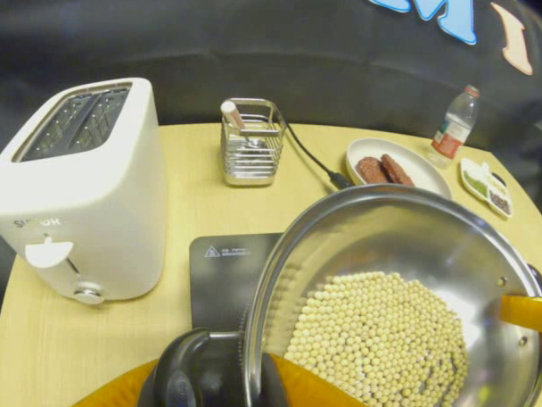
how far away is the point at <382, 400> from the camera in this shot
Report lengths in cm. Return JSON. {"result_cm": 15.5}
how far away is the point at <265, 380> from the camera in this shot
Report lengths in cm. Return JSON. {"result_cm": 10.4}
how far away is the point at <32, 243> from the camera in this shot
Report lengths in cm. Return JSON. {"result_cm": 14.6}
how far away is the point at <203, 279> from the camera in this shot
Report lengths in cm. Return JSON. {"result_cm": 23.2}
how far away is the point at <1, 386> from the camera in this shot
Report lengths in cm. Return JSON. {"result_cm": 12.5}
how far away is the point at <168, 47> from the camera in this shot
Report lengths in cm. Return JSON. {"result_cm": 38.3}
